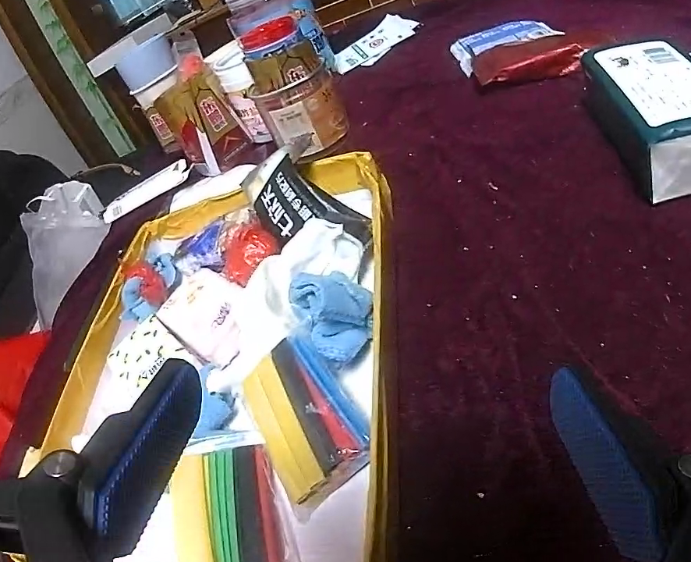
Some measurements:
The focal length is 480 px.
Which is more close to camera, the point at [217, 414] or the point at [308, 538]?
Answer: the point at [308, 538]
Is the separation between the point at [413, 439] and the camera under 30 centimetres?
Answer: yes
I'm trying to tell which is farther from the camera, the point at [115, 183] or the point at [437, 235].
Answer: the point at [115, 183]
